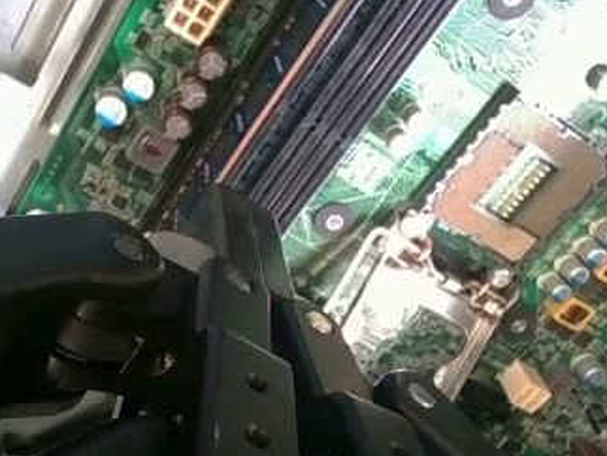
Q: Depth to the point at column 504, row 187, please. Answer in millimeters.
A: The depth is 222mm.
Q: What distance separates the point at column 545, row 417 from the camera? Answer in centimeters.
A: Roughly 27.4cm from the viewpoint.
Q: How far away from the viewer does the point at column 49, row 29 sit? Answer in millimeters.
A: Estimated at 193mm.
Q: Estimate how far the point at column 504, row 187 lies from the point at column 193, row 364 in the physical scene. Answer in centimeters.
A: It's about 15.0cm.
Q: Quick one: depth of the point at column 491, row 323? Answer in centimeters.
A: I'd estimate 24.0cm.
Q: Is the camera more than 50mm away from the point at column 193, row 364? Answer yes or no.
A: Yes
